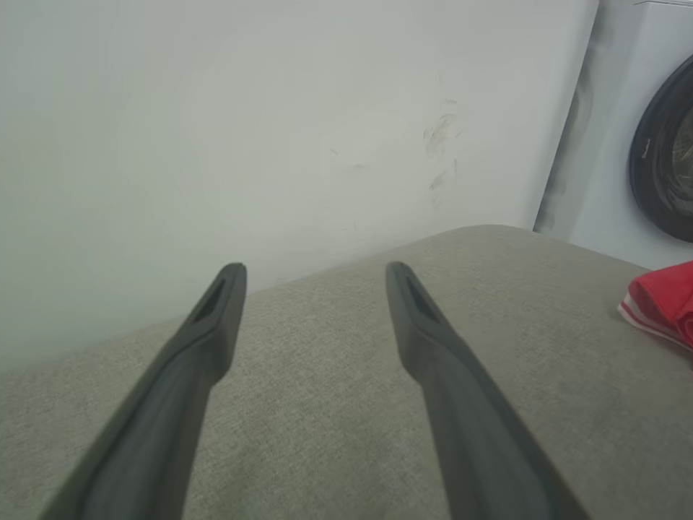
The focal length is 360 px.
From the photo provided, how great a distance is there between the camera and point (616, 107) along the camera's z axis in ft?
2.625

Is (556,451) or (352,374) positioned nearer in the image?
(556,451)

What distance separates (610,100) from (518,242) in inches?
24.61

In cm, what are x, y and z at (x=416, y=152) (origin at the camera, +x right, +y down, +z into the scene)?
(12.2, -19.0, 62.2)

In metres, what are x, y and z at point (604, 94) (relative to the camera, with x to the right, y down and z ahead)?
(0.606, -0.388, 0.824)

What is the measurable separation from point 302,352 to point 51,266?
29.2 centimetres

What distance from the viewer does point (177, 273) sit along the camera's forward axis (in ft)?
1.418

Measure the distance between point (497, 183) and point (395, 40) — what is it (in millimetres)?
443

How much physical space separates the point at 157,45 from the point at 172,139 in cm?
9.3

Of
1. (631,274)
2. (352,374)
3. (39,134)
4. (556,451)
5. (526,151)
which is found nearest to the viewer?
(556,451)

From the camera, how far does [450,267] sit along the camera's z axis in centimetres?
38.7

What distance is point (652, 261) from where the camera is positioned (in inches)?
38.54

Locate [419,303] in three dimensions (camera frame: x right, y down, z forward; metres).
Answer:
(0.018, 0.011, 0.090)

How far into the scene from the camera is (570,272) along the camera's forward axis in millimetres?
394

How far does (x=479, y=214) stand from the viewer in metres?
0.825

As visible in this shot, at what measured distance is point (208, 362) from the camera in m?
0.076

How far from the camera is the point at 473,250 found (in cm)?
43.1

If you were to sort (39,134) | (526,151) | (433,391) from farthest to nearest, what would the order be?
(526,151)
(39,134)
(433,391)

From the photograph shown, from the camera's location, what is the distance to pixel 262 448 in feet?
0.601

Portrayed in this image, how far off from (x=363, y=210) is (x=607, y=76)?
27.92 inches

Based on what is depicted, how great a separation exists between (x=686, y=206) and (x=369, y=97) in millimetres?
918

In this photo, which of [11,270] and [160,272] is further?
[160,272]

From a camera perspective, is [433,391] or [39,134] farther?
[39,134]
